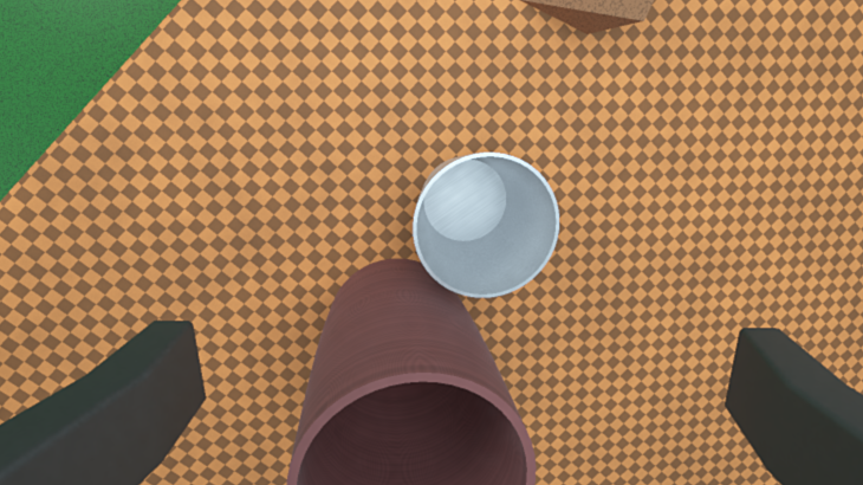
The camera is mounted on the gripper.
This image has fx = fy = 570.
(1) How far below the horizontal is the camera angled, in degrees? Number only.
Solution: 73
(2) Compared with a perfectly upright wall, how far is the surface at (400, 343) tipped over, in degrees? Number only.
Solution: 0
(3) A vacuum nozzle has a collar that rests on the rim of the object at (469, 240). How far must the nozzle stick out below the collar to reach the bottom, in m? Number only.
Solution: 0.090
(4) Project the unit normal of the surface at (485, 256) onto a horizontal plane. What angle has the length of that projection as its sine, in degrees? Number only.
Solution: 81
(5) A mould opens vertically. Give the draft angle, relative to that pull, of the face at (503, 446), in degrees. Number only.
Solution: 0
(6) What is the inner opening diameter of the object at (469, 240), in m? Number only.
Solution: 0.094
